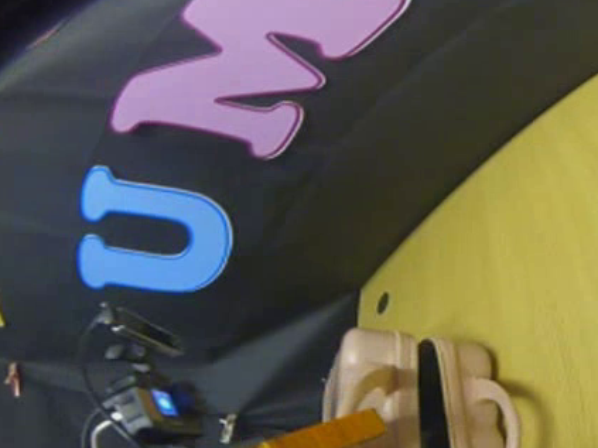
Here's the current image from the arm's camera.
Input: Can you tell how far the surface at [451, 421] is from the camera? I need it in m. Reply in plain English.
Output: The surface at [451, 421] appears at a camera distance of 0.366 metres.
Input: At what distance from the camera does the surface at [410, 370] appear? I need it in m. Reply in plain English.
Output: The surface at [410, 370] is at a depth of 0.427 metres.
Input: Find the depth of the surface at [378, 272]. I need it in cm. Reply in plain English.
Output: From where the picture was taken, the surface at [378, 272] is about 94.0 centimetres away.
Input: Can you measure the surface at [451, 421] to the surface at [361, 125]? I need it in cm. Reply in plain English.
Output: The surface at [361, 125] lies at a distance from the surface at [451, 421] of about 49.5 centimetres.
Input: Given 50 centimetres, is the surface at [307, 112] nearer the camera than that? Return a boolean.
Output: False
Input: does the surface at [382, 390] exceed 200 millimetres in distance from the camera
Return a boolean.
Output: True
